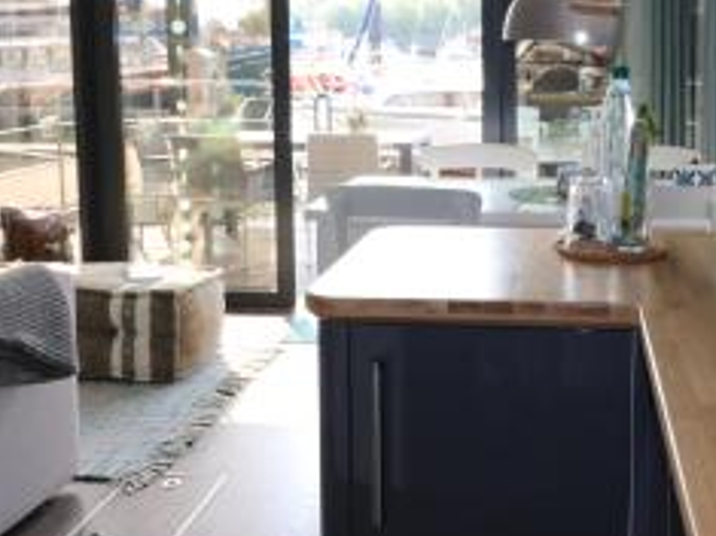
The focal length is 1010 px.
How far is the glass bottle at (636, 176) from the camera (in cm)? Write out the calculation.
Endpoints: (641, 104), (631, 245)
Real span: about 26.1 cm
Span in pixels = sqrt((641 - 631)^2 + (245 - 104)^2) = 141 px
Depth = focal length * real span / span in pixels = 1010 * 26.1 / 141 = 187.0 cm
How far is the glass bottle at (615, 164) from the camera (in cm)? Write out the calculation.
Endpoints: (620, 66), (611, 241)
Real span: about 32.9 cm
Span in pixels = sqrt((620 - 611)^2 + (241 - 66)^2) = 175 px
Depth = focal length * real span / span in pixels = 1010 * 32.9 / 175 = 189.9 cm
